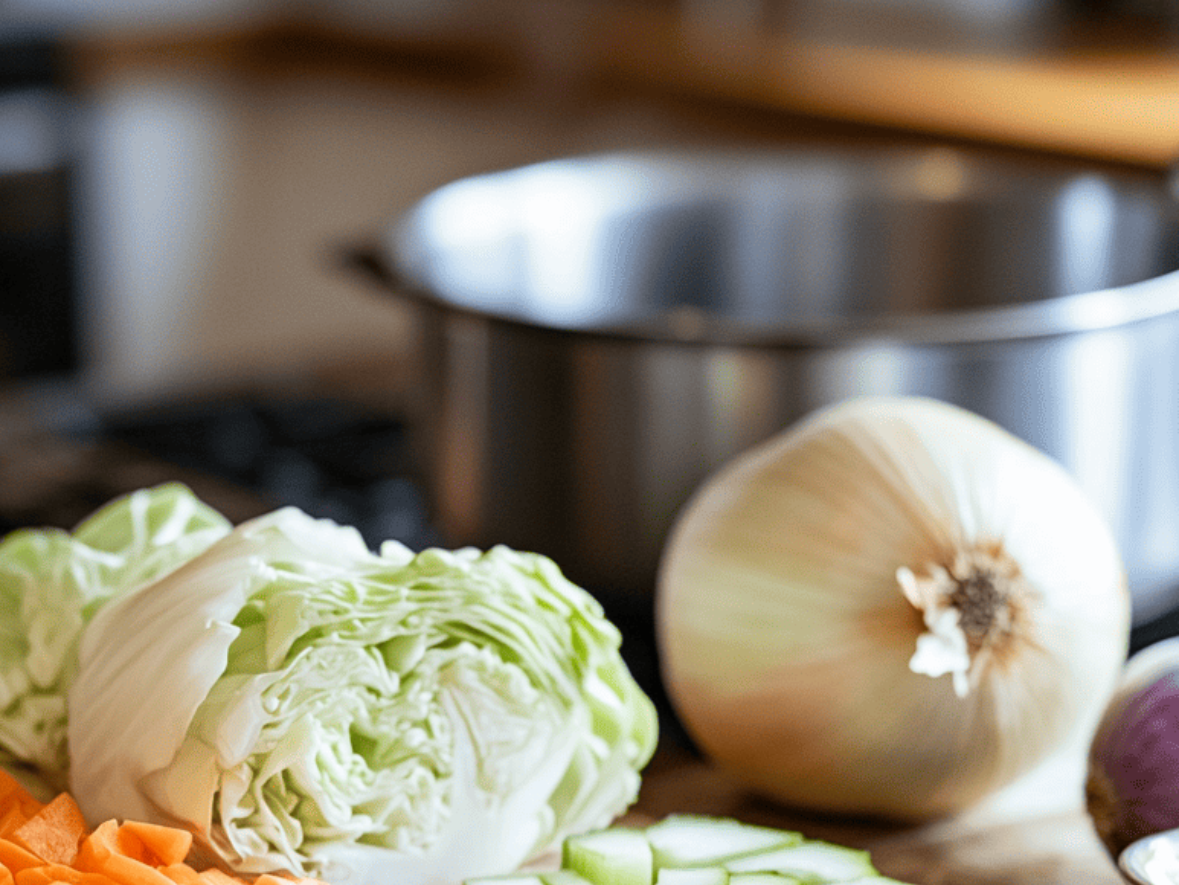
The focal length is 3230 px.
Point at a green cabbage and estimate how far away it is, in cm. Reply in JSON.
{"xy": [359, 710], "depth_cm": 66.0}
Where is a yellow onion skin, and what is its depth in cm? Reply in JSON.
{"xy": [853, 629], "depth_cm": 68.6}
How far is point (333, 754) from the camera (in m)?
0.659
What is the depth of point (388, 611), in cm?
65.9
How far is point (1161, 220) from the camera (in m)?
0.825
